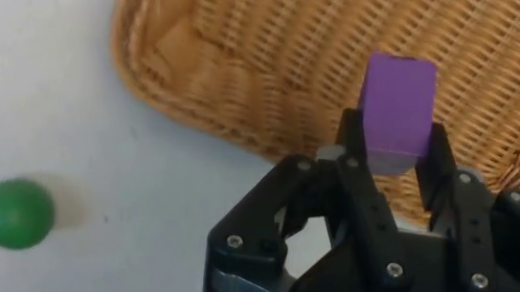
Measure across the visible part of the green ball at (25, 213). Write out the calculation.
True size ~ 4.3 cm
Endpoints: (25, 180), (25, 248)
Size in the image = 248 - 180 = 68 px
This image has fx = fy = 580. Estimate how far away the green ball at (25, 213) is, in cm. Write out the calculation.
Distance = focal length * true size / size in the image = 580 * 4.3 / 68 = 36.7 cm
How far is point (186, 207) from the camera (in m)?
0.407
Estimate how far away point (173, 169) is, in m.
0.390
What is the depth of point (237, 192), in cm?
40.5
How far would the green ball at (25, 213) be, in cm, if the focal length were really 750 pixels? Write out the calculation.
Distance = focal length * true size / size in the image = 750 * 4.3 / 68 = 47.4 cm
